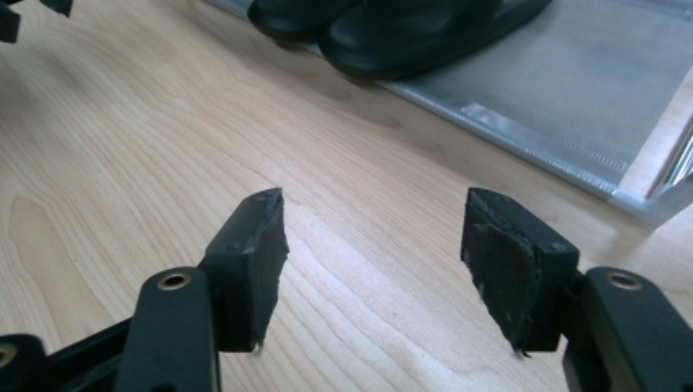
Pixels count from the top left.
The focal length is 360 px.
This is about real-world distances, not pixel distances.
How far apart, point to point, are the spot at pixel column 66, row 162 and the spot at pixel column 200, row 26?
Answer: 18.7 cm
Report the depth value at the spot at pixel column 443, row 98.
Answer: 25.9 cm
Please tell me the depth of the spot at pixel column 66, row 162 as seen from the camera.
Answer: 25.5 cm
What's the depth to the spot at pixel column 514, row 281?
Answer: 7.7 cm
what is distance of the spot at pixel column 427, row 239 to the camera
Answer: 20.0 cm
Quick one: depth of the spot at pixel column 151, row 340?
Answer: 5.4 cm
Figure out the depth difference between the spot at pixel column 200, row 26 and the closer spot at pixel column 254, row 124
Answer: 9.2 cm
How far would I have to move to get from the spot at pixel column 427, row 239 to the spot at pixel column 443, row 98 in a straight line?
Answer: 11.5 cm
